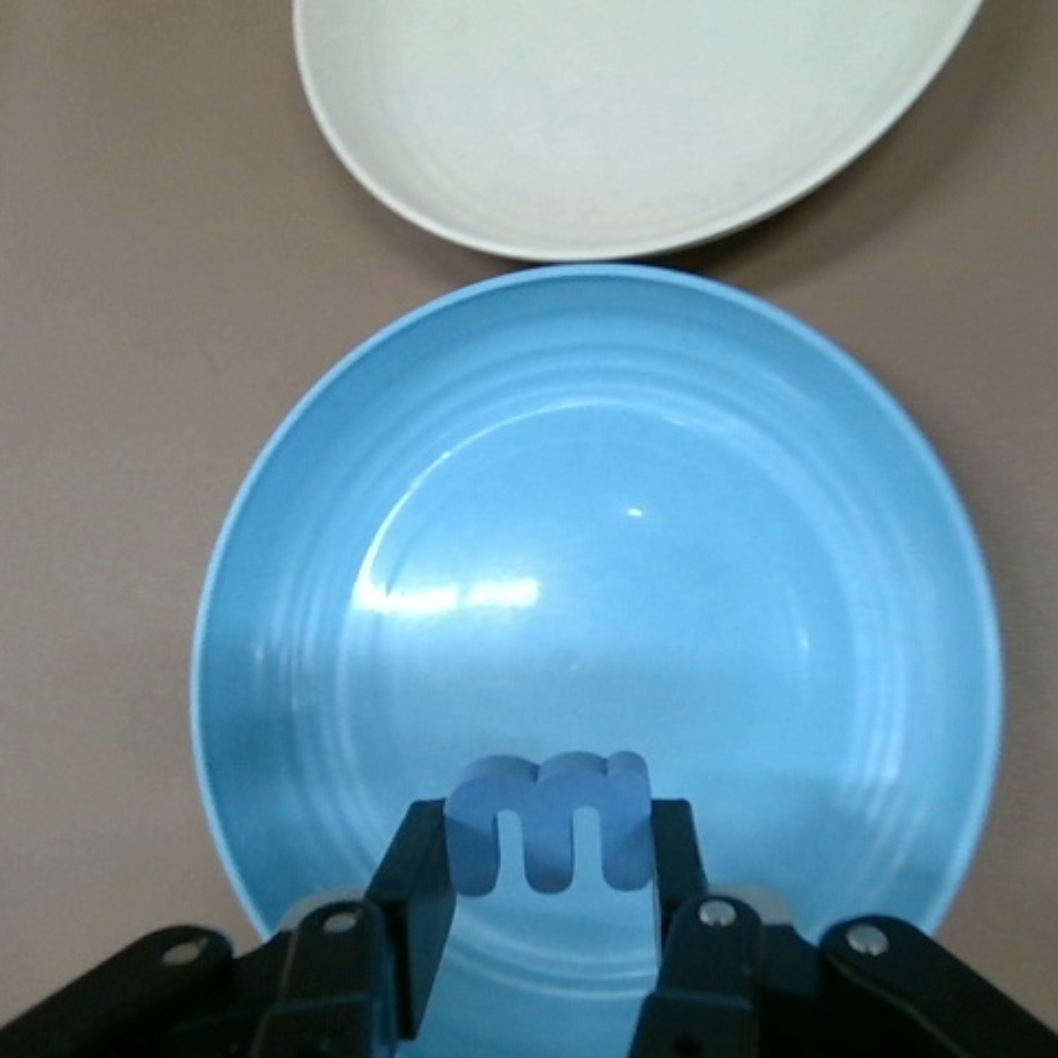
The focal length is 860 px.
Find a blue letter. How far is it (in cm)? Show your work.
Location: (552, 821)
Edges: (448, 826), (649, 820)
Size in the image = √((649 − 448)² + (826 − 820)²) = 201 px
True size ≈ 3.4 cm
Depth = focal length × true size / size in the image = 860 × 3.4 / 201 = 14.5 cm
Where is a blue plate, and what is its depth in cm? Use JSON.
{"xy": [821, 574], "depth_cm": 20.9}
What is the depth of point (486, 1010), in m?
0.205
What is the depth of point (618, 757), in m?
0.151
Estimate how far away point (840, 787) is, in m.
0.200
